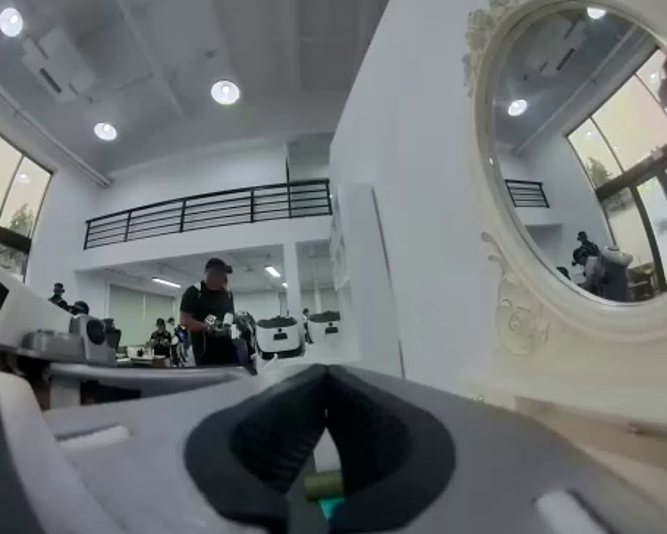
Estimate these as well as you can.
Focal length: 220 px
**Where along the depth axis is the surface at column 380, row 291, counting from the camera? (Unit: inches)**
Around 52.9 inches.

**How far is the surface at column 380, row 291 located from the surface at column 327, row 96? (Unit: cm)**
Somewhere around 491.8 centimeters.

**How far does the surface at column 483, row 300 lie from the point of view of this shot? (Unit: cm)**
It's 59.0 centimeters away.

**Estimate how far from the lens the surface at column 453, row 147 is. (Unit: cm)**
The surface at column 453, row 147 sits about 62.0 centimeters away.

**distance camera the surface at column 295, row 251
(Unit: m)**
I'd estimate 3.649 meters.

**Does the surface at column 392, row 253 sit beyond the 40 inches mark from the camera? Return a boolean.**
true

